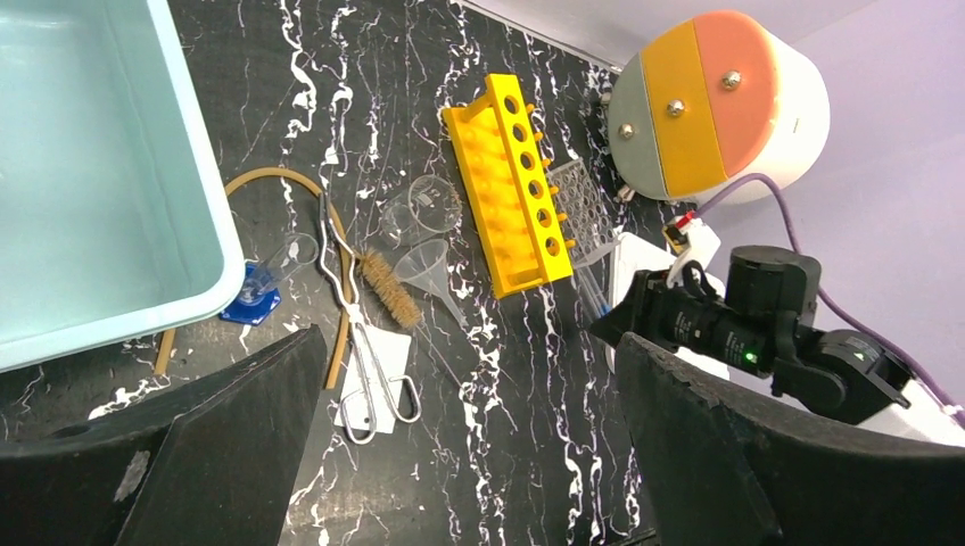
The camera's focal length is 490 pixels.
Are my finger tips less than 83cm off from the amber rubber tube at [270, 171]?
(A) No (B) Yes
(B)
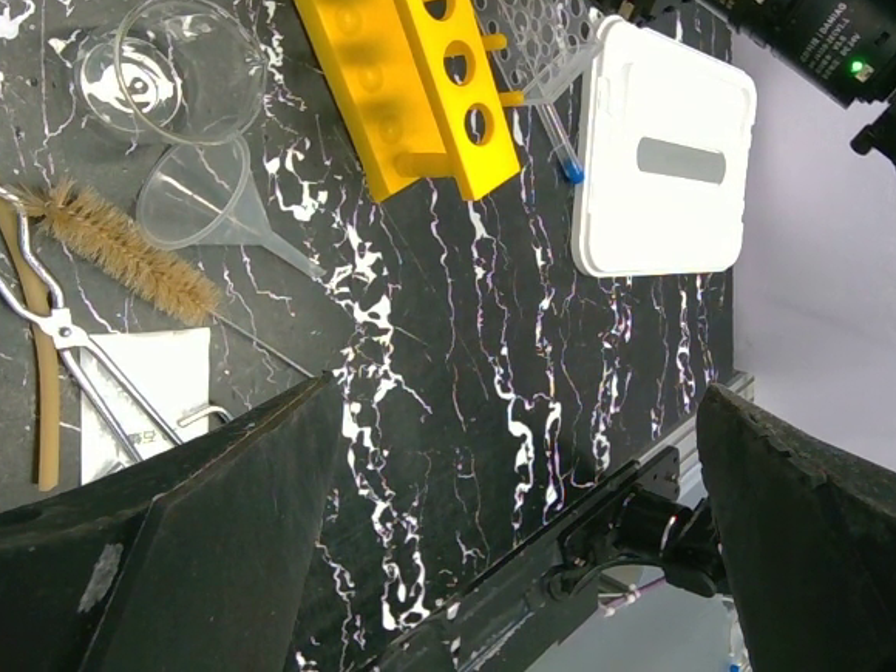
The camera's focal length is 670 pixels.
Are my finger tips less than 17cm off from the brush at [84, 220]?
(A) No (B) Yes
(A)
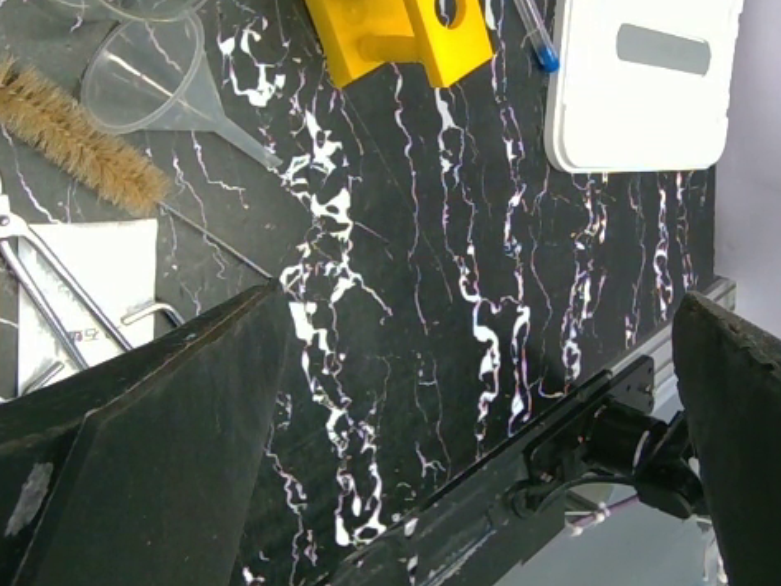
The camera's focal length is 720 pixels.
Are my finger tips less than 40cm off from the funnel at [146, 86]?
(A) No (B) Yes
(B)
